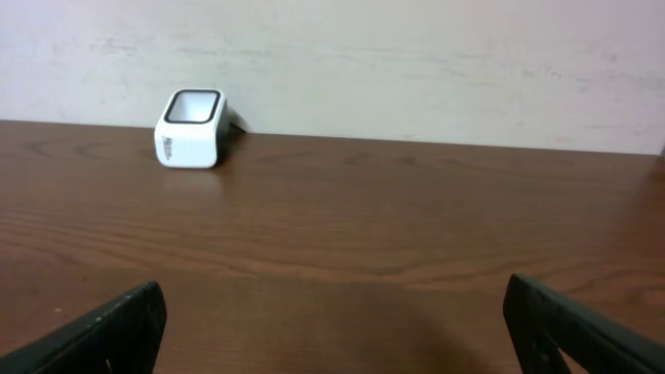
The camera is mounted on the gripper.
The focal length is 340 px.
How far off is point x=295, y=229 from whoever took this picture?
roughly 379 millimetres

What depth would a depth sensor at the camera report for point x=134, y=219?
roughly 383 millimetres

Looking at this photo, what's the depth of point x=161, y=87?
roughly 596 millimetres

Need to know if point x=82, y=350 is further from the camera than point x=67, y=92. (Y/N)
N

Determine whether point x=76, y=243 is positioned farther from the camera than point x=277, y=53. (Y/N)
N

Measure the straight-line distance from point x=67, y=92 to point x=76, y=243.
roughly 417 millimetres

